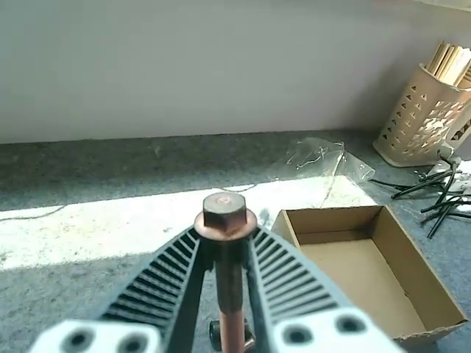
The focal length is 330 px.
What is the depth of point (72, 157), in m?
0.452
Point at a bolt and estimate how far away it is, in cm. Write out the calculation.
Pixel: (224, 209)
Edge pixels: (203, 212), (246, 212)
Size in the image = 246 - 203 = 43 px
Real size ≈ 1.4 cm
Depth = focal length * real size / size in the image = 330 * 1.4 / 43 = 10.7 cm
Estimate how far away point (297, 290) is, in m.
0.088
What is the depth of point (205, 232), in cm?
11.3
